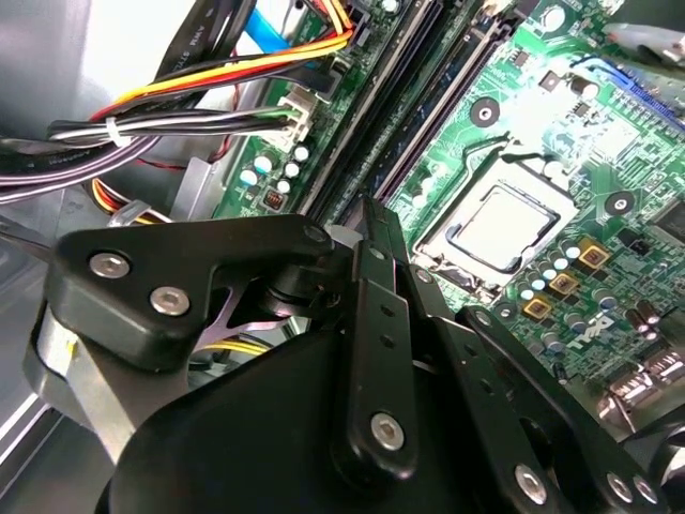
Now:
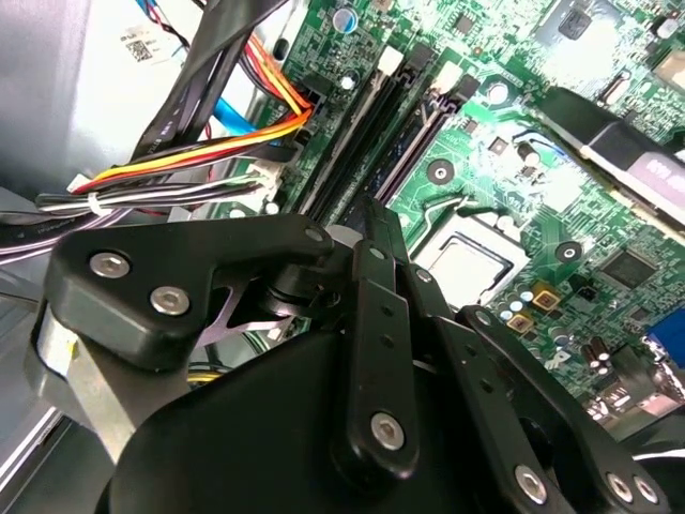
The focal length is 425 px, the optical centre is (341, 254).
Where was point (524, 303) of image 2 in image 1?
[570, 261]
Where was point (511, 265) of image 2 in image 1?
[557, 217]
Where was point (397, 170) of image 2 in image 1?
[438, 110]
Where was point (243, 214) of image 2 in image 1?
[269, 162]
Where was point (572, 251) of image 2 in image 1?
[623, 202]
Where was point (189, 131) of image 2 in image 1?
[221, 45]
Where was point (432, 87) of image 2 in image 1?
[485, 6]
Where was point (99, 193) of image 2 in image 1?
[118, 117]
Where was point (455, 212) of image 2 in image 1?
[499, 158]
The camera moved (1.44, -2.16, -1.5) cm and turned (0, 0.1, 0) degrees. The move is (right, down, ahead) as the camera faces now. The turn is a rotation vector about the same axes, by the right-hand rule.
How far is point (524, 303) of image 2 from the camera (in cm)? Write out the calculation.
Match in image 1: (570, 261)
Lens distortion: small
Corrected for the turn = (570, 261) rotated by (0, -0.1, 0) degrees = (569, 261)
Disparity in x = 569 - 524 = 45 px
Pixels from centre = 569 - 341 = 228 px
Depth = (focal length · move right - pixels from centre · move ahead) / disparity = (425 · 1.44 - 228 · (-1.5)) / 45 = (612 - (-342)) / 45 = 954 / 45 = 21.2 cm
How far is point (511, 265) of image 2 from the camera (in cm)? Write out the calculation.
Match in image 1: (557, 217)
Lens distortion: small
Corrected for the turn = (557, 217) rotated by (0, -0.1, 0) degrees = (556, 217)
Disparity in y = 217 - 265 = -48 px
Pixels from centre = 217 - 254 = -37 px
Depth = (focal length · move down - pixels from centre · move ahead) / disparity = (425 · (-2.16) - (-37) · (-1.5)) / (-48) = (-918 - 55.5) / (-48) = -973.5 / (-48) = 20.3 cm
